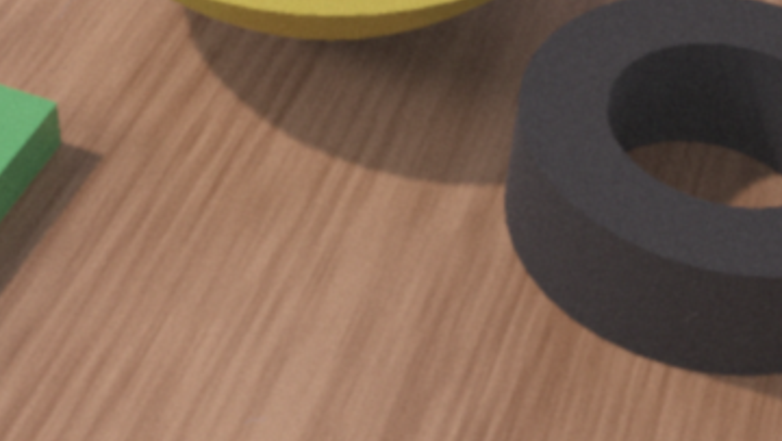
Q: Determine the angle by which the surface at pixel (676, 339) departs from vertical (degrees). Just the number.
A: 0
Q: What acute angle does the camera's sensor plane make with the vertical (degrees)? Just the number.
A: 46
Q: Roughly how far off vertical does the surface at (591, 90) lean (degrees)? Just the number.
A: 90
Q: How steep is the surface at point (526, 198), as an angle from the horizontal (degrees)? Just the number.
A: 90
